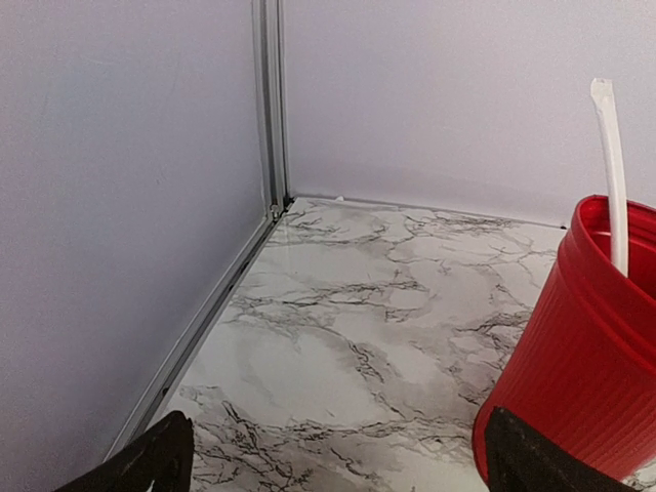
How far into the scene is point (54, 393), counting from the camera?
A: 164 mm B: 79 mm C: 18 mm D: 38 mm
A
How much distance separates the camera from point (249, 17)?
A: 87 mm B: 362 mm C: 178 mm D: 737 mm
B
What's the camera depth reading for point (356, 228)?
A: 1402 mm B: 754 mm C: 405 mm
C
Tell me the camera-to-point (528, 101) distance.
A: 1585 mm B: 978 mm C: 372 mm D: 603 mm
C
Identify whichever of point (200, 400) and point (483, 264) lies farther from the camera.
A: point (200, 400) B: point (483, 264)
B
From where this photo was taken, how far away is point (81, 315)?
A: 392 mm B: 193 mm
B
